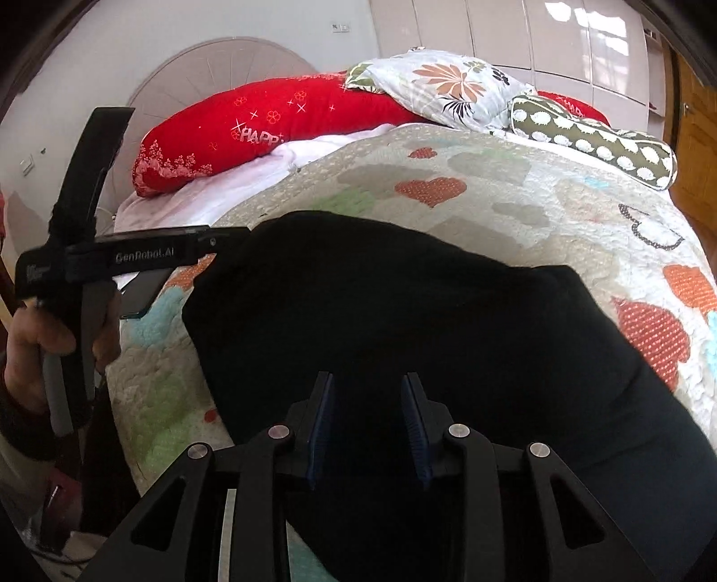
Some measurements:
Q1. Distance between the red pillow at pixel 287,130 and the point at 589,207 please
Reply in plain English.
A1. From the red pillow at pixel 287,130 to the point at 589,207 it is 70.7 centimetres.

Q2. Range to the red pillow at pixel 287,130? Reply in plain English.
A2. The distance between the camera and the red pillow at pixel 287,130 comes out to 61.0 centimetres.

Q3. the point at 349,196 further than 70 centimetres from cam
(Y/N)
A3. N.

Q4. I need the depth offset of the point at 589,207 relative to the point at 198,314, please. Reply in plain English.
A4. The range offset of the point at 589,207 beyond the point at 198,314 is 4.9 centimetres.

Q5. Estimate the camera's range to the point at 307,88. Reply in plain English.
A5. The point at 307,88 sits 55.5 centimetres from the camera.

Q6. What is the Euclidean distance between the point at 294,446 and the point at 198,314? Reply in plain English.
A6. Between the point at 294,446 and the point at 198,314, the distance is 17.3 centimetres.

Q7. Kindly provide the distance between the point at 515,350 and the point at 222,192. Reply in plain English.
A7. Going straight from the point at 515,350 to the point at 222,192 covers 62.6 centimetres.

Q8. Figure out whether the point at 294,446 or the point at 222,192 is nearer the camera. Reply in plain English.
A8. Of the point at 222,192 and the point at 294,446, the lower depth value goes to the point at 294,446.

